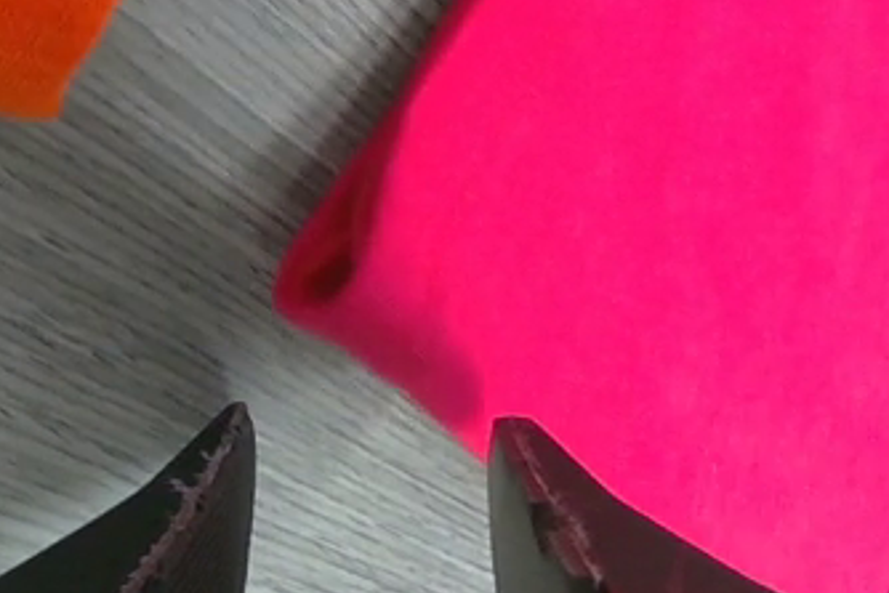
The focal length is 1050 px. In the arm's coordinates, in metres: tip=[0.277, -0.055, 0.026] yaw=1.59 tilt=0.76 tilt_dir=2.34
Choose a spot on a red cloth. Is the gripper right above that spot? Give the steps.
Red cloth: at (810, 168)
Spot straight below the gripper: (320, 395)
Offset right in the image: about 0.114 m
Offset up in the image: about 0.020 m
Image right, in the arm's axes = (cos(yaw), sin(yaw)) = (cos(1.59), sin(1.59)) = (-0.019, 1.000)
Image up, in the arm's axes = (-sin(yaw), cos(yaw)) = (-1.000, -0.019)
Move = offset right * image right + offset up * image up = 0.114 * (-0.019, 1.000) + 0.020 * (-1.000, -0.019) = (-0.022, 0.114) m
New position = tip + move = (0.277, -0.055) + (-0.022, 0.114) = (0.255, 0.059) m
Length of the move = sqrt((-0.022)^2 + 0.114^2) = 0.116 m
Lined up (within 0.02 m)? 0.116 >= 0.02, so no
